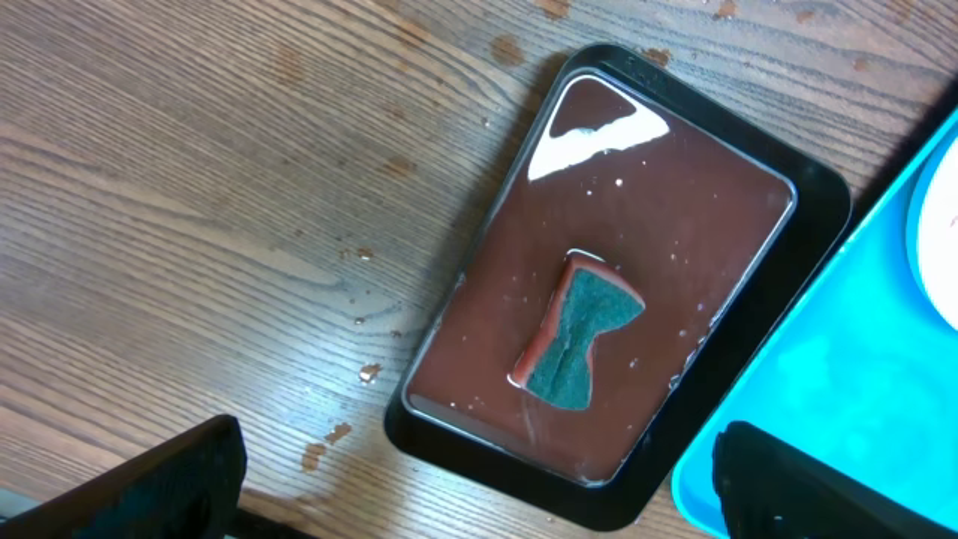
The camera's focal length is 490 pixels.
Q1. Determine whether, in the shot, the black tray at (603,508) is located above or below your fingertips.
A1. below

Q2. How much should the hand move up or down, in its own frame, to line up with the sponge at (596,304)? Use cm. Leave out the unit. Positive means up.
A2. -7.7

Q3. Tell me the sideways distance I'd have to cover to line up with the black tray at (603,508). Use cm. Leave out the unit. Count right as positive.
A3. 8.9

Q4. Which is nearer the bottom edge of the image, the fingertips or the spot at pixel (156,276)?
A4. the fingertips

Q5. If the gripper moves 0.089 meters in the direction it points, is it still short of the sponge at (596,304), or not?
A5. yes

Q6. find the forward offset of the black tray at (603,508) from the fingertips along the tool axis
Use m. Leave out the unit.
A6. 0.169

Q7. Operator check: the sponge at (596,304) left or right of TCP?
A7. right

